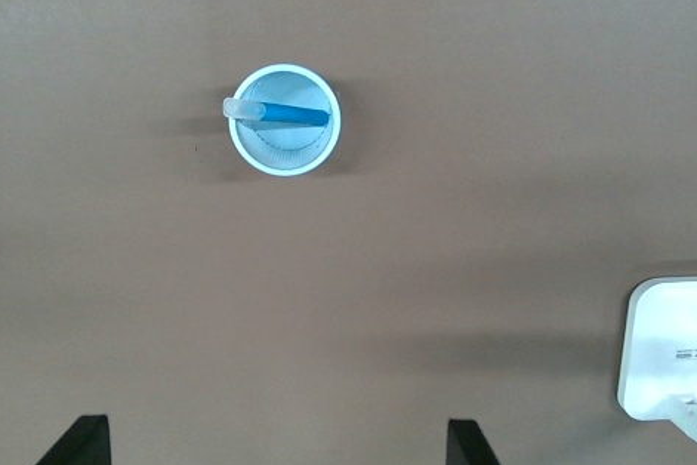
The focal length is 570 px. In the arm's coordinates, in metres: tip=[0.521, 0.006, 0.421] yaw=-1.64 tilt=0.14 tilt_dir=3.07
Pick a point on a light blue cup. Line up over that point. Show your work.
Light blue cup: pixel (277, 148)
Spot straight below the gripper: (306, 175)
Error right in the picture ~ -0.028 m
Error up in the picture ~ 0.029 m
Picture right, in the arm's axes = (cos(yaw), sin(yaw)) = (cos(-1.64), sin(-1.64)) = (-0.069, -0.998)
Picture up, in the arm's axes = (-sin(yaw), cos(yaw)) = (0.998, -0.069)
Move = error right * picture right + error up * picture up = -0.028 * (-0.069, -0.998) + 0.029 * (0.998, -0.069) = (0.031, 0.026) m
Target = tip + move = (0.521, 0.006) + (0.031, 0.026) = (0.552, 0.032) m
Distance to move = sqrt(0.031**2 + 0.026**2) = 0.040 m
Already lined up (within 0.02 m)? 0.040 >= 0.02, so no
